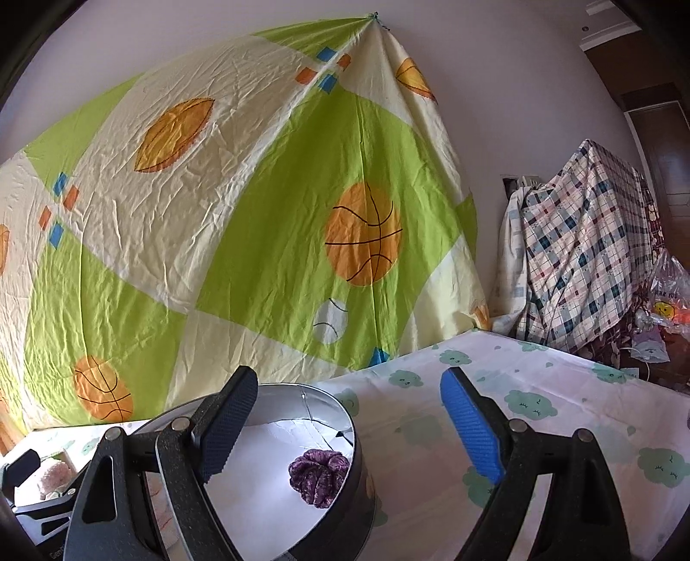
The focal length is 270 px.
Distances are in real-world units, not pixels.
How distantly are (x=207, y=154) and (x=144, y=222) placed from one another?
5.57 inches

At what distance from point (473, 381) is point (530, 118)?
80.5 cm

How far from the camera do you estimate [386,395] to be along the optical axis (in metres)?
0.34

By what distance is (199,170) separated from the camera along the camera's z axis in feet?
1.06

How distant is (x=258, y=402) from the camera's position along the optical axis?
12.12 inches

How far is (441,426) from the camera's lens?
0.813ft

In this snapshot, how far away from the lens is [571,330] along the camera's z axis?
1.298 ft

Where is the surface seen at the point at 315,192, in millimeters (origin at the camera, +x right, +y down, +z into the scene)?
(-52, -167, 398)

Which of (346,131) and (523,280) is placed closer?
(346,131)

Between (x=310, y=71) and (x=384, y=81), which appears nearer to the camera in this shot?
(x=310, y=71)

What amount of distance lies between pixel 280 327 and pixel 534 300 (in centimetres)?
50.5

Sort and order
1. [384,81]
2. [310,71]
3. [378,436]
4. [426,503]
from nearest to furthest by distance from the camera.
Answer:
1. [426,503]
2. [378,436]
3. [310,71]
4. [384,81]

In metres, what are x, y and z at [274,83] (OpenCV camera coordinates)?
(-0.127, -0.371, 0.337)

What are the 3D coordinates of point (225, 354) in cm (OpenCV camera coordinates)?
(-19.7, 9.2, 39.0)

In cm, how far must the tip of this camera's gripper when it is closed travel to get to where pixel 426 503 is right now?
14.3

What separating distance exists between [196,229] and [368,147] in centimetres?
30.5

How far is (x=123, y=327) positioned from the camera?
0.31m

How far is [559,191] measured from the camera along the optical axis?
1.328 feet

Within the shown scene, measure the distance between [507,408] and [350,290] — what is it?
0.29 metres

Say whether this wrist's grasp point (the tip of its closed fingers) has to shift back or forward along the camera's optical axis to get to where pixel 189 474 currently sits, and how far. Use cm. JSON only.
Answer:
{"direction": "back", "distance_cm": 8.1}

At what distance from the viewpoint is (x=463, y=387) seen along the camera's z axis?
9.2 cm

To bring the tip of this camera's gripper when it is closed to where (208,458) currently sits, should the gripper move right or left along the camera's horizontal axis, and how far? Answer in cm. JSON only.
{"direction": "left", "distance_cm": 4.4}

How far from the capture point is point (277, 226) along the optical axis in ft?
1.27

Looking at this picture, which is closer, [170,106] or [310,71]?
[170,106]

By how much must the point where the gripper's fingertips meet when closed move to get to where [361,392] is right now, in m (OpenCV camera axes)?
(0.019, 0.102, 0.236)

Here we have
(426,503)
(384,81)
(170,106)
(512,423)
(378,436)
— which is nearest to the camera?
(512,423)

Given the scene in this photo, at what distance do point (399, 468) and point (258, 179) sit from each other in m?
0.41
